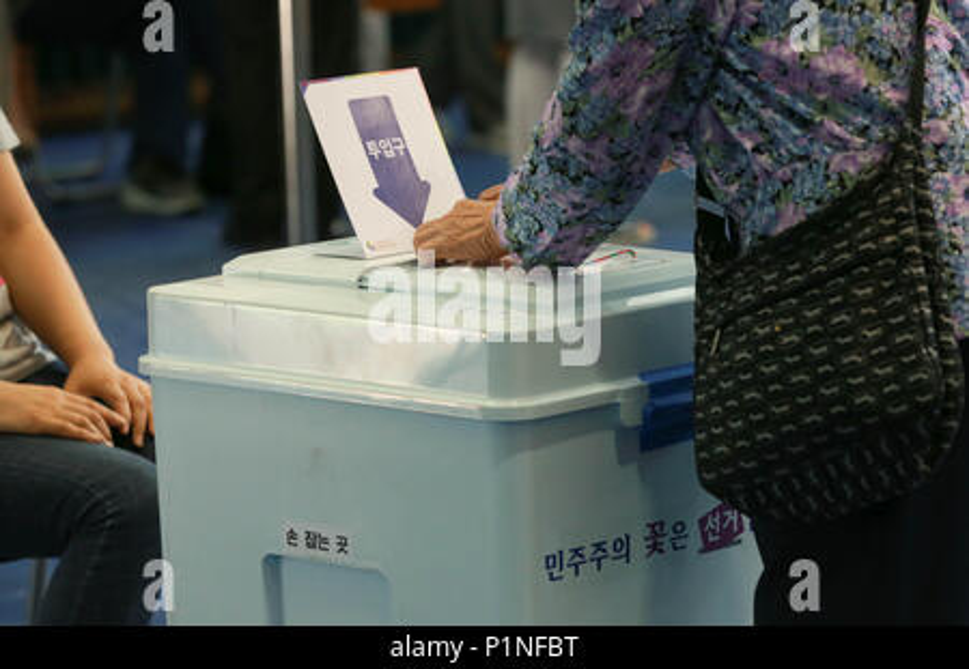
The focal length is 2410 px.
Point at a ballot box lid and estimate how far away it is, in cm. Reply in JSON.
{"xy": [427, 328], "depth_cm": 230.8}
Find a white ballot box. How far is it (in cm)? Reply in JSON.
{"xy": [436, 444], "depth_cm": 230.5}
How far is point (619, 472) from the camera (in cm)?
237.4
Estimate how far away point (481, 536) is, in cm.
229.5
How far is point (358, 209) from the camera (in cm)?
252.6
